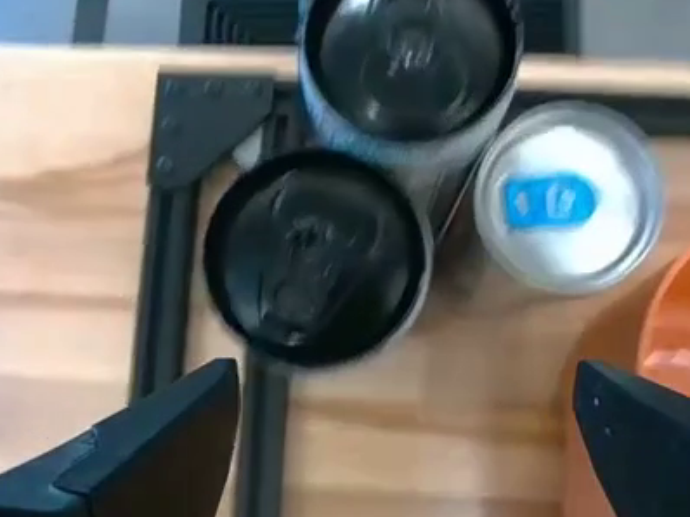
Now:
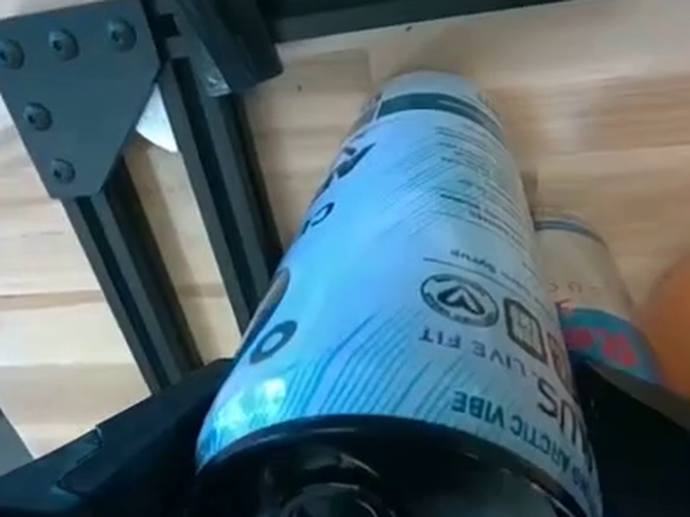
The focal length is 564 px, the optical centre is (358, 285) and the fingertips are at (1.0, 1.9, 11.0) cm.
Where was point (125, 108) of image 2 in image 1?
[235, 133]
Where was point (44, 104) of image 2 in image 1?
[180, 120]
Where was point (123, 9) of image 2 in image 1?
[261, 78]
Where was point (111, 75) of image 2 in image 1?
[235, 111]
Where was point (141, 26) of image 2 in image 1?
[268, 88]
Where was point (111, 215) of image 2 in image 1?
[182, 212]
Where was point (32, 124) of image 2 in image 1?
[166, 128]
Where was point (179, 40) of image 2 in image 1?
[287, 103]
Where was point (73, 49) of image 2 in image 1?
[218, 93]
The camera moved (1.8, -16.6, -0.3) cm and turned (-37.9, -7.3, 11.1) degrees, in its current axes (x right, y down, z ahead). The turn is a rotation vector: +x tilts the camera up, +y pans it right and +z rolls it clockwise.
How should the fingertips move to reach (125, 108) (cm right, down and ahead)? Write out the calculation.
Match in image 1: (235, 133)
Lens distortion: small
Without the rotation = (235, 133) rotated by (37.9, 7.3, -11.1) degrees = (174, -397)
Disparity in y = -397 − 108 = -505 px
Pixels from centre = -397 − 285 = -682 px
Depth = (focal length × move down − pixels from centre × move ahead) / disparity = (564 × (-16.6) − (-682) × (-0.3)) / (-505) = (-9362.4 − 204.6) / (-505) = -9567 / (-505) = 18.9 cm
Right of the camera = (x − centre x) × depth / focal length = (125 − 358) × 18.9 / 564 = -7.8 cm
Down from the camera = (y − centre y) × depth / focal length = (108 − 285) × 18.9 / 564 = -5.9 cm
Offset = (right, down, depth) − fingertips = (-7.8, -5.9, 18.9) − (1.0, 1.9, 11.0) = (-8.8, -7.8, 7.9) cm
Would the fingertips close on that exact spot? no
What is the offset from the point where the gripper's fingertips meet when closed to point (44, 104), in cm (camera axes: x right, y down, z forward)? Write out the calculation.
Match in image 1: (180, 120)
Lens distortion: small
Without the rotation = (180, 120) rotated by (37.9, 7.3, -11.1) degrees = (90, -397)
Disparity in y = -397 − 104 = -501 px
Pixels from centre = -397 − 285 = -682 px
Depth = (focal length × move down − pixels from centre × move ahead) / disparity = (564 × (-16.6) − (-682) × (-0.3)) / (-501) = (-9362.4 − 204.6) / (-501) = -9567 / (-501) = 19.1 cm
Right of the camera ≈ -10.8 cm
Down from the camera ≈ -6.2 cm
Offset = (right, down, depth) − fingertips = (-10.8, -6.2, 19.1) − (1.0, 1.9, 11.0) = (-11.8, -8.1, 8.1) cm
Would the fingertips close on that exact spot? no
